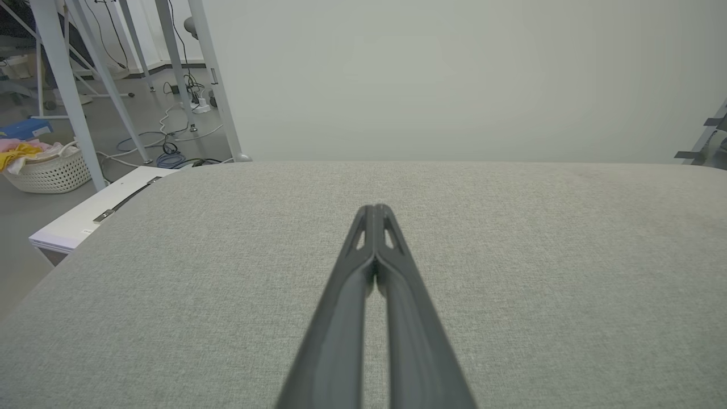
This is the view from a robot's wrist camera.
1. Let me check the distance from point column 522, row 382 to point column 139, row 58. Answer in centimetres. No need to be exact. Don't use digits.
three hundred twenty-two centimetres
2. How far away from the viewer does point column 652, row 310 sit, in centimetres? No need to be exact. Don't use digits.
twenty-three centimetres
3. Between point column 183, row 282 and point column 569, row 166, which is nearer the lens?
point column 183, row 282
